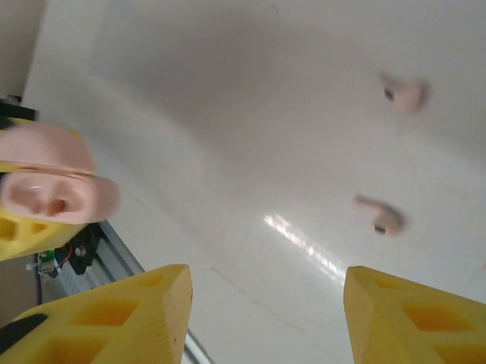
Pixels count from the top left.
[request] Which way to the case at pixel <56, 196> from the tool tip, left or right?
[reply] Left.
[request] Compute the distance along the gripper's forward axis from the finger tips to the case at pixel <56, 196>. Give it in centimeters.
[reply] 4.7 cm.
